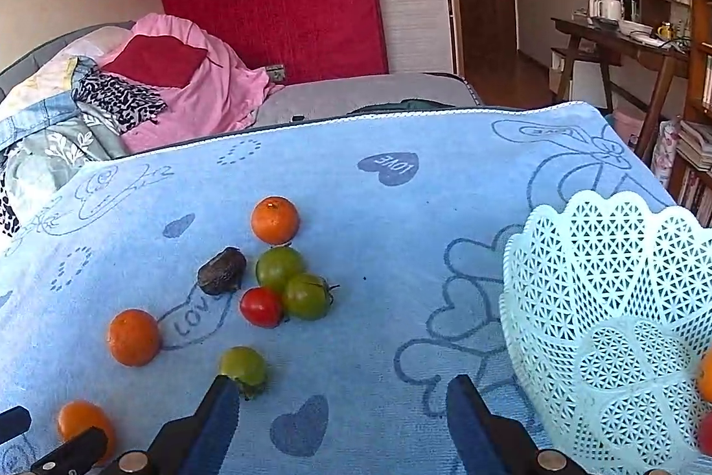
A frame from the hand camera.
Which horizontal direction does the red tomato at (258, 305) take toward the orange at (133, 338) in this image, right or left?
left

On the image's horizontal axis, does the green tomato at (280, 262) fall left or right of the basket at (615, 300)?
left

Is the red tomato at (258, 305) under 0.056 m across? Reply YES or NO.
YES

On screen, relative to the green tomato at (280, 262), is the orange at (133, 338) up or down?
down

